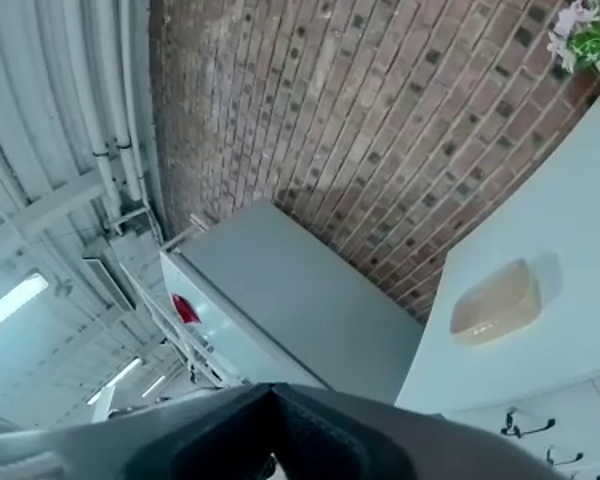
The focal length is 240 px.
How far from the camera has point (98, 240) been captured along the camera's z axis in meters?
1.766

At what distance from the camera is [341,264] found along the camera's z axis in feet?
3.262

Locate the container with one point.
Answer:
[498,306]

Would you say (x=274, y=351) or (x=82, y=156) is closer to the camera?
(x=274, y=351)

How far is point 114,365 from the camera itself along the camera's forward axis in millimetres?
3159

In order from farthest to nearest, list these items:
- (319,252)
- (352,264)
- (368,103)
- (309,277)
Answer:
(352,264) → (319,252) → (309,277) → (368,103)

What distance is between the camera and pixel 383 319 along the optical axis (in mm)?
895

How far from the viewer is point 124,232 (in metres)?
1.777

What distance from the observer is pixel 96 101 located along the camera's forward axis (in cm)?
104.0

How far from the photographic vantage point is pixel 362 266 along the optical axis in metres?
1.067

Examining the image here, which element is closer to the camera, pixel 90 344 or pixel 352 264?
pixel 352 264

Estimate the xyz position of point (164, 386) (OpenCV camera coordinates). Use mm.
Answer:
(-2388, 2590, 3435)

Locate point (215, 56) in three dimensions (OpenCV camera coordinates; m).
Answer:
(-0.342, -0.804, 0.891)

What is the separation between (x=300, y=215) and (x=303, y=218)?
22mm

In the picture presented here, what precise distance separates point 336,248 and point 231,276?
0.514m

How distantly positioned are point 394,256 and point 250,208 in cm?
62.3

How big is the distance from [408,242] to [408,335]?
36.5 centimetres

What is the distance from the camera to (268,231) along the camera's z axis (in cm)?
97.1
